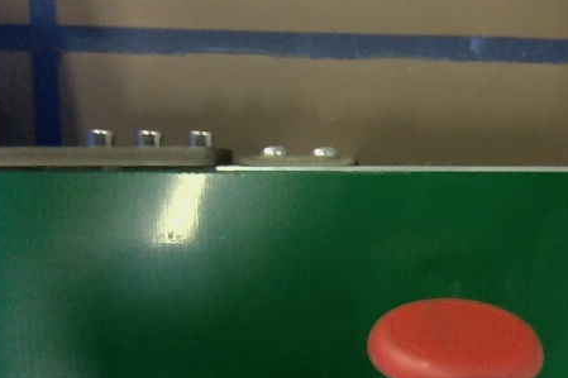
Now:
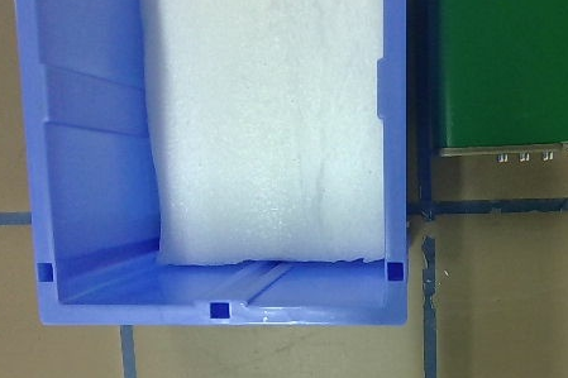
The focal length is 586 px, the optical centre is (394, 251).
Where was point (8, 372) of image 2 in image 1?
out of view
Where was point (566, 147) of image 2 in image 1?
out of view
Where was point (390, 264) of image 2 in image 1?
out of view
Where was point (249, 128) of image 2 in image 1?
out of view
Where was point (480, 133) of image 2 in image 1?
out of view
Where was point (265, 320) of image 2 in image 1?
out of view
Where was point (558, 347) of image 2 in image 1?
out of view
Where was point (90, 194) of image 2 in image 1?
out of view
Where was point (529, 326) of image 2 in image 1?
out of view
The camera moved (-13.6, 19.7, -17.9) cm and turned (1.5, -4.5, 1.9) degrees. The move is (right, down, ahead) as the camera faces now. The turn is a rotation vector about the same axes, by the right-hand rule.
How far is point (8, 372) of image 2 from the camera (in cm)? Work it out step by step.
In image 1: out of view, so can't triangulate
Depth by eye ≈ 47.2 cm
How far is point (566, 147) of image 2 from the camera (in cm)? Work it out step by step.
In image 1: out of view, so can't triangulate
Depth by eye ≈ 36.7 cm
